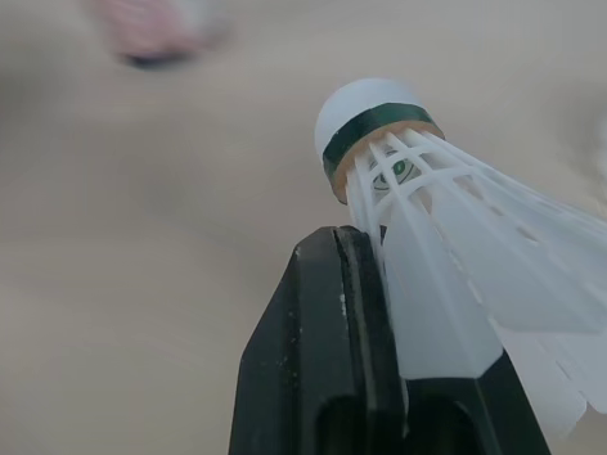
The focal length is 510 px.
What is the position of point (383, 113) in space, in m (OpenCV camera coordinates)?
(0.016, -0.023, 0.101)

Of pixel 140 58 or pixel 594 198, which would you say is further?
pixel 140 58

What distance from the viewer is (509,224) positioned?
83mm

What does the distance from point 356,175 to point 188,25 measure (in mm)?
215

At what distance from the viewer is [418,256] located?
0.071 metres

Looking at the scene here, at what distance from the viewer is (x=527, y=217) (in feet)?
0.279

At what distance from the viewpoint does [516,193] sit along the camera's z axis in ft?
0.294

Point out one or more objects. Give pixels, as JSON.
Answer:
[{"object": "shuttlecock", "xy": [463, 260]}]

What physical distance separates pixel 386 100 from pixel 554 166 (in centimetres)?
10.2

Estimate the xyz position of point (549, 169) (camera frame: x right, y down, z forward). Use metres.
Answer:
(0.087, -0.021, 0.175)

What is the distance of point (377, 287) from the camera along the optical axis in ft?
0.229

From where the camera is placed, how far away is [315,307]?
67 millimetres

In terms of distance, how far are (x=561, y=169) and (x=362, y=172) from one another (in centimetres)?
11.1

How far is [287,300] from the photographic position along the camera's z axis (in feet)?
0.238

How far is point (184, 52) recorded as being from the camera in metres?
0.278

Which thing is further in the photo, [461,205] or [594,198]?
[594,198]

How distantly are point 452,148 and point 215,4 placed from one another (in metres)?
0.239
